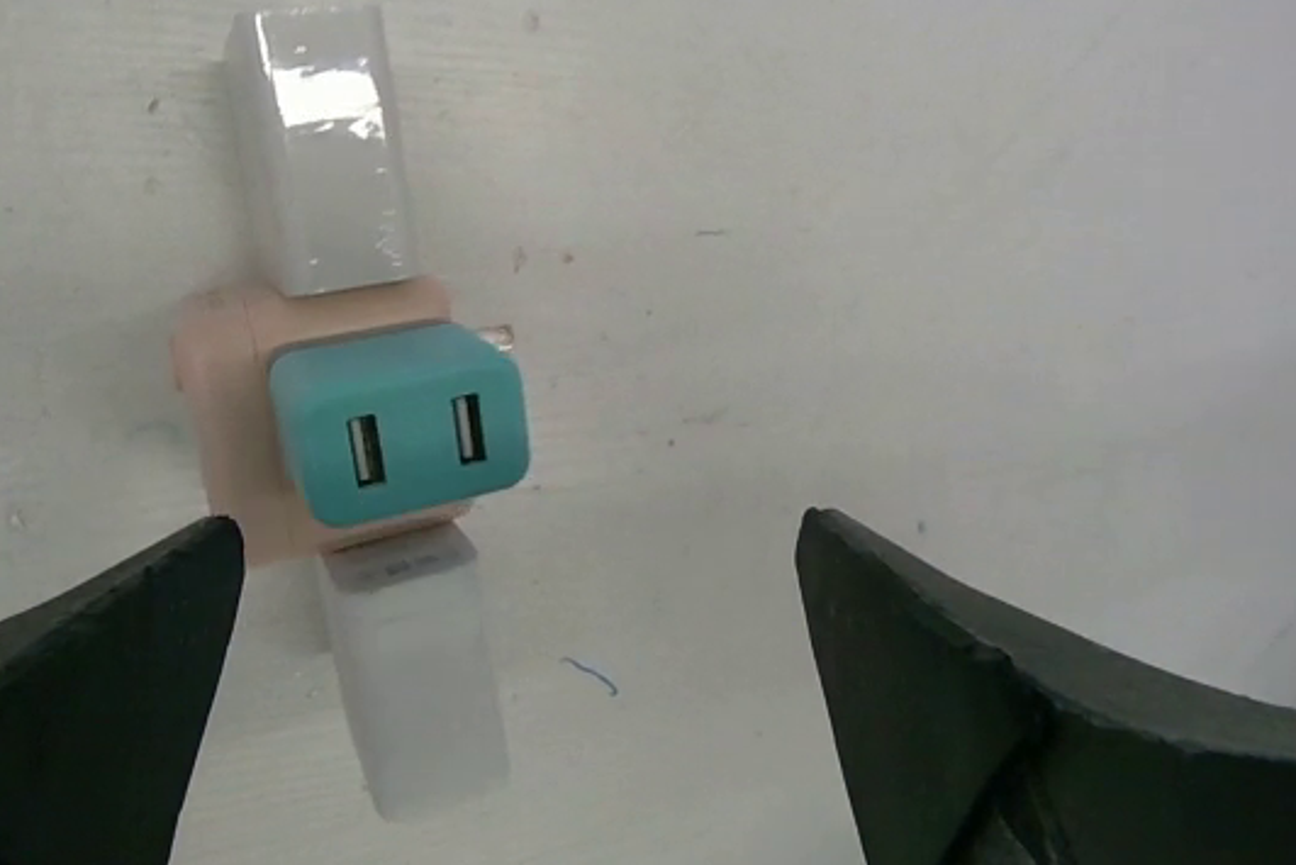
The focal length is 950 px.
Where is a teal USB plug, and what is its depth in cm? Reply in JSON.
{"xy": [398, 422], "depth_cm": 15.8}
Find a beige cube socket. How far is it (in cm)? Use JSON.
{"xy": [230, 337], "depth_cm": 18.9}
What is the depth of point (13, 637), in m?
0.097
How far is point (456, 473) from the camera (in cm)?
16.4
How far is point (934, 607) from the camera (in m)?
0.102
